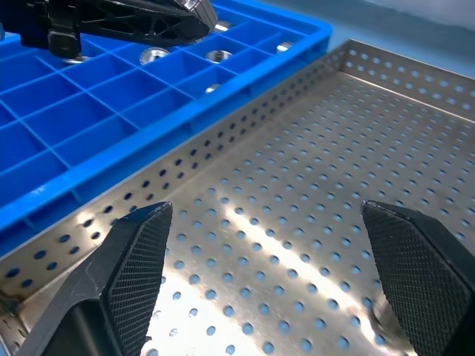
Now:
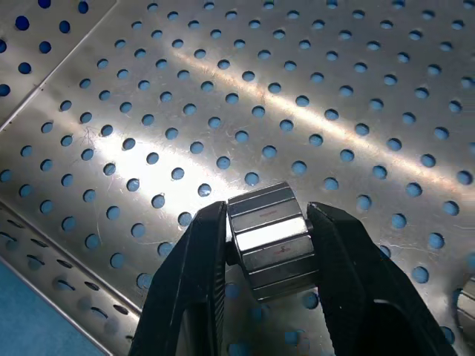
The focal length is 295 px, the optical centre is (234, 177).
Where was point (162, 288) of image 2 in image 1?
on the gripper
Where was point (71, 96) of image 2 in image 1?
hidden
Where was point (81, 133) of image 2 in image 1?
hidden
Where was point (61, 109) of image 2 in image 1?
hidden
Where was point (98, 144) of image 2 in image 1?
hidden
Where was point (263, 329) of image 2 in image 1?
out of view
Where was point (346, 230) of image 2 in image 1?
on the gripper
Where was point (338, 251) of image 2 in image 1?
on the gripper
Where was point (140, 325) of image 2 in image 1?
on the gripper
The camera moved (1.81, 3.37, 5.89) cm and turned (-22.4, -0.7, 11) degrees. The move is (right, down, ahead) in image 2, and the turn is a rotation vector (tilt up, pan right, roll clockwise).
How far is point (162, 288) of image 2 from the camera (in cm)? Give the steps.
In image 1: it moves with the camera, so can't triangulate
Depth by eye ~ 6.3 cm
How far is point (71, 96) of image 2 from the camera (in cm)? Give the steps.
In image 1: hidden, so can't triangulate
Depth by eye ~ 16.1 cm
